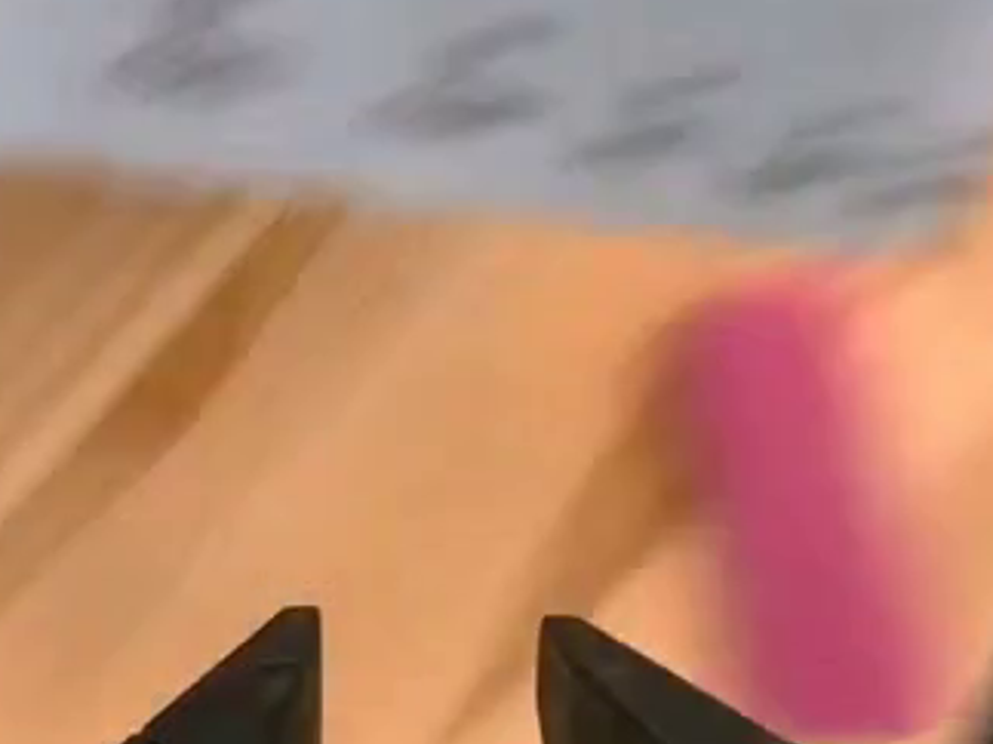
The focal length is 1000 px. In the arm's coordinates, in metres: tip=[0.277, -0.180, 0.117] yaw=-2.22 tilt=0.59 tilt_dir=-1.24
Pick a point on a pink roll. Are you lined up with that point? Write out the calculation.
Pink roll: pixel (794, 514)
Where the gripper would land: (215, 643)
Offset right in the image: about 0.127 m
Offset up in the image: about 0.028 m
Image right, in the arm's axes = (cos(yaw), sin(yaw)) = (cos(-2.22), sin(-2.22)) = (-0.605, -0.797)
Image up, in the arm's axes = (-sin(yaw), cos(yaw)) = (0.797, -0.605)
Move = offset right * image right + offset up * image up = 0.127 * (-0.605, -0.797) + 0.028 * (0.797, -0.605) = (-0.055, -0.118) m
New position = tip + move = (0.277, -0.180) + (-0.055, -0.118) = (0.222, -0.298) m
Distance to move = sqrt((-0.055)^2 + (-0.118)^2) = 0.130 m
Lined up (within 0.02 m)? 0.130 >= 0.02, so no
